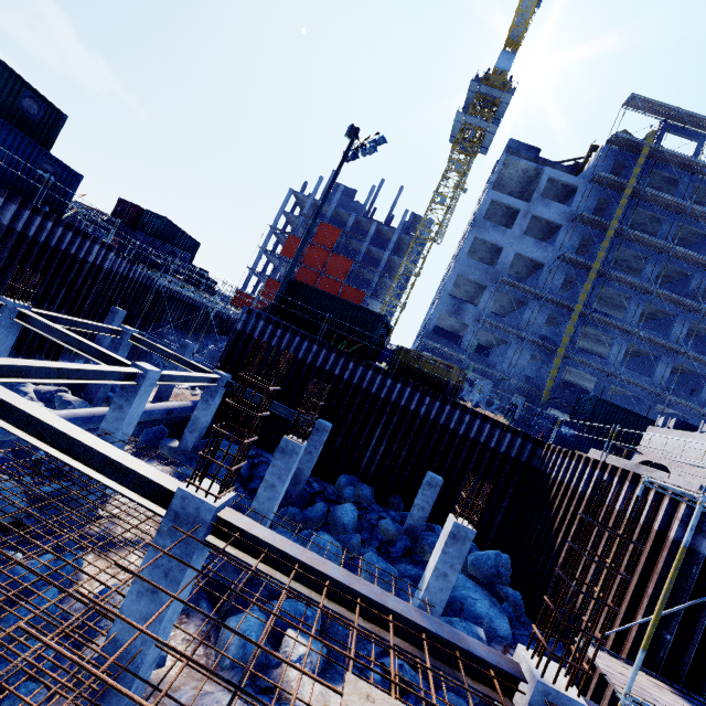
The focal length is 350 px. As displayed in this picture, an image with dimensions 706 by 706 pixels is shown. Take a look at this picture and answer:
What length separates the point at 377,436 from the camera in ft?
55.1

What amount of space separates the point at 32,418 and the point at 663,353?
134 feet

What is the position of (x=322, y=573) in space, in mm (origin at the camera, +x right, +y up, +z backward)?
(-395, -2866, -4598)

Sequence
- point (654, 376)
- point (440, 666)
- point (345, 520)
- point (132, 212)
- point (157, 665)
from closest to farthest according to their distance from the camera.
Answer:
point (440, 666) < point (157, 665) < point (345, 520) < point (654, 376) < point (132, 212)

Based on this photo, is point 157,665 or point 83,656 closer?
point 83,656

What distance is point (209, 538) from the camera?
4820mm

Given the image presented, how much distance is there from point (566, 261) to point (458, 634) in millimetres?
34787

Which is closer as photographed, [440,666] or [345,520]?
[440,666]

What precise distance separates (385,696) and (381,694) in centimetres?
4

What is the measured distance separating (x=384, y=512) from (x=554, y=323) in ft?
97.2

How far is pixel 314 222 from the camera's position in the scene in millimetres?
18875

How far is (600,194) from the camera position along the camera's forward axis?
32625 mm

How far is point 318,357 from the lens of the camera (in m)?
17.5

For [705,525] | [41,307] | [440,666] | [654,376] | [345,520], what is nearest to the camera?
[440,666]

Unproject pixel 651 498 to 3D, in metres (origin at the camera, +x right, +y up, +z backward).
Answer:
(8.02, -3.90, -9.48)

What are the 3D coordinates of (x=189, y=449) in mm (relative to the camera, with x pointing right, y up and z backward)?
(-6968, -4106, -15016)

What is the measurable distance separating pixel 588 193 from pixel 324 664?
131 ft

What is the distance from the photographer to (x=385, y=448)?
55.0 ft

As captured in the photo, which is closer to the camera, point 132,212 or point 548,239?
point 132,212

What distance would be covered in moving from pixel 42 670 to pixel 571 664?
5980 millimetres

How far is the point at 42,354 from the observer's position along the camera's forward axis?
17531mm

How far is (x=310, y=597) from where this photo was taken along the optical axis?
15.0 ft

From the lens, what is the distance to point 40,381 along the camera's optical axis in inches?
290
